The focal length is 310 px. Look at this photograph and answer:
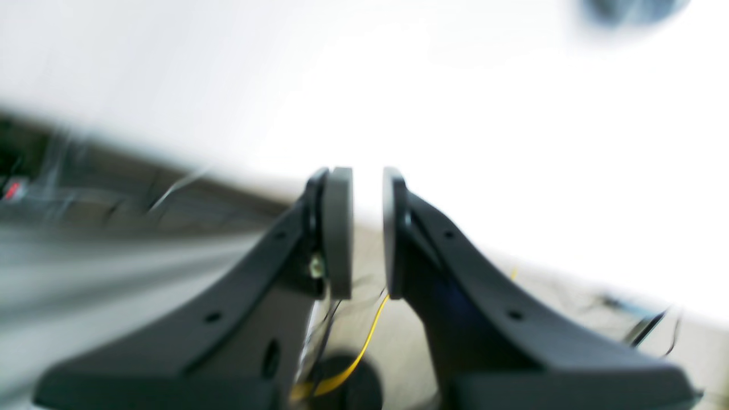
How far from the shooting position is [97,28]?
17.4 centimetres

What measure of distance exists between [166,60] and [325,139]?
0.101 metres

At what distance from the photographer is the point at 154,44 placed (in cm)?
17.5

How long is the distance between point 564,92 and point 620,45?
0.128 feet

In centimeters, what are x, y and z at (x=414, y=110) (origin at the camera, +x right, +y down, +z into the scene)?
(2.8, -5.4, 17.9)

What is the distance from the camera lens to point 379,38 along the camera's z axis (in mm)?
176

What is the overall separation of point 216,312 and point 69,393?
2.2 cm

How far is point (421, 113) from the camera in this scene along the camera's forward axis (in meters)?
0.179

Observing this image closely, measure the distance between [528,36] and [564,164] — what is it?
7.5 centimetres

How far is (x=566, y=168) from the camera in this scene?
0.179 metres

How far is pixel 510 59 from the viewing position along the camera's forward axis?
0.175 meters

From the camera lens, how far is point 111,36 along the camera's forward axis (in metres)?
0.174

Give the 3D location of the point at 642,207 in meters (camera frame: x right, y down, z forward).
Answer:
(0.161, 0.001, 0.179)

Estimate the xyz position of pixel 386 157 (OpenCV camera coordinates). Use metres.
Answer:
(0.012, -0.028, 0.182)

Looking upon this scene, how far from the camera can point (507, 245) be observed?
18.5 cm

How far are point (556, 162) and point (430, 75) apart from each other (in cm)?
8.8

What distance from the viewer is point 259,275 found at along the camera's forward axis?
2.68 inches
